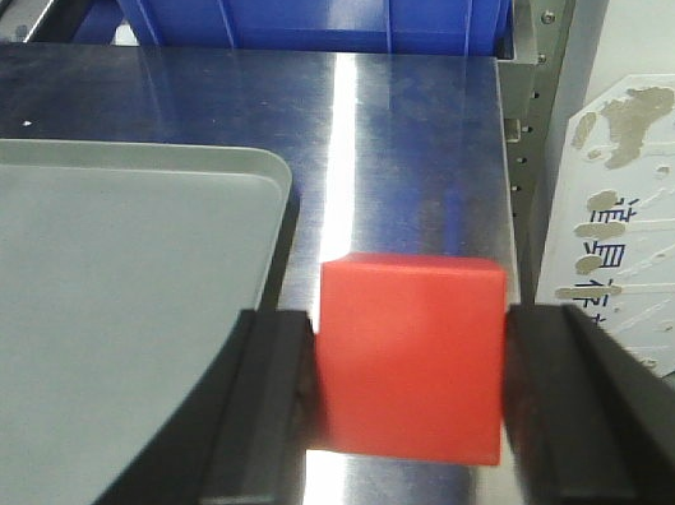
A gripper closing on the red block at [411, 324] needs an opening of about 3.2 centimeters.
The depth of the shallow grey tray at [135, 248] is 37.2 centimeters.
